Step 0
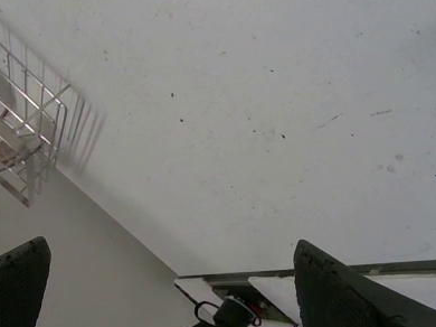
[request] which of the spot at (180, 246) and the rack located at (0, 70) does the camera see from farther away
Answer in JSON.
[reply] {"result": "spot at (180, 246)"}
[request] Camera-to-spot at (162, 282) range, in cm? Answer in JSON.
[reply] {"result_cm": 108.1}
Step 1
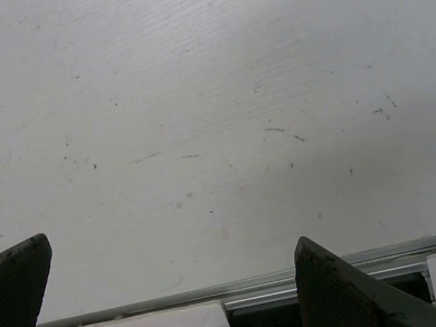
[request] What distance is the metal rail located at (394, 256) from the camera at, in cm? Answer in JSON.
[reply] {"result_cm": 41.7}
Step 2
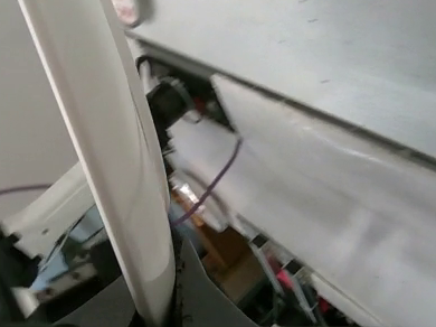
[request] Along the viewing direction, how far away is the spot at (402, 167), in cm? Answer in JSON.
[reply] {"result_cm": 40.7}
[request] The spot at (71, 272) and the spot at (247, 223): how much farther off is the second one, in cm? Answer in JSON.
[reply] {"result_cm": 76.4}
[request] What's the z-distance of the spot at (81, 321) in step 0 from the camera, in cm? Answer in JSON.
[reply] {"result_cm": 97.9}
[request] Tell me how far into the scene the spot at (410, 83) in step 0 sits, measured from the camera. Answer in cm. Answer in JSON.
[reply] {"result_cm": 26.8}
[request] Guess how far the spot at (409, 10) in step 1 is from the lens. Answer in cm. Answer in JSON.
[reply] {"result_cm": 34.3}
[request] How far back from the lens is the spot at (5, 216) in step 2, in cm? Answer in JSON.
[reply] {"result_cm": 91.7}
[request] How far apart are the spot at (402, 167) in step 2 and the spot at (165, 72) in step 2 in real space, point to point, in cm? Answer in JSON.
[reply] {"result_cm": 41.5}
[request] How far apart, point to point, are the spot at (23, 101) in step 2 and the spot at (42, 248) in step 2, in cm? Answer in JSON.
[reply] {"result_cm": 40.5}
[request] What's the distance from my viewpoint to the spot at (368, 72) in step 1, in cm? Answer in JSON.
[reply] {"result_cm": 36.2}
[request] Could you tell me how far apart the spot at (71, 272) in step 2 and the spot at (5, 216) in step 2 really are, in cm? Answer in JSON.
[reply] {"result_cm": 72.9}
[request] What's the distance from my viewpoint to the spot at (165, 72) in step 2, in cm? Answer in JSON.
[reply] {"result_cm": 70.4}
